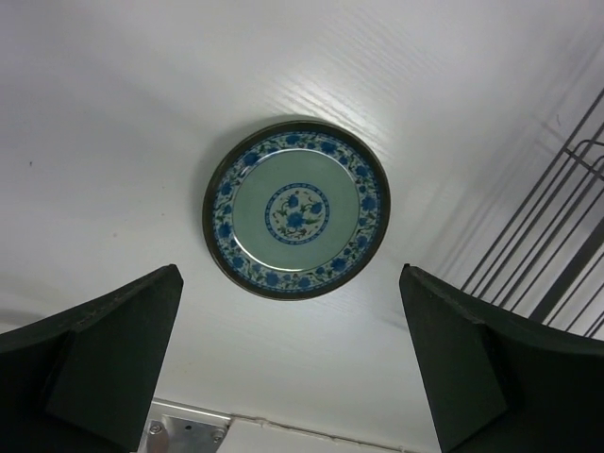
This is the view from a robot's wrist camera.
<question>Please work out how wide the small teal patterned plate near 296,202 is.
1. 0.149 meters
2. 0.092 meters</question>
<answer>1</answer>
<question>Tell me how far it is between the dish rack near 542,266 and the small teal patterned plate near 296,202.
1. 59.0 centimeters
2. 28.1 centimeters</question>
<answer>2</answer>
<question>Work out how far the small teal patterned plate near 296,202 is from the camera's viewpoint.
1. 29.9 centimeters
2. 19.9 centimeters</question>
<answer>1</answer>
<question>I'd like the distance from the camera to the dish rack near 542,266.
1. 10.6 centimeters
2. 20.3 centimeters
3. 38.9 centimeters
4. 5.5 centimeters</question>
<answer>3</answer>
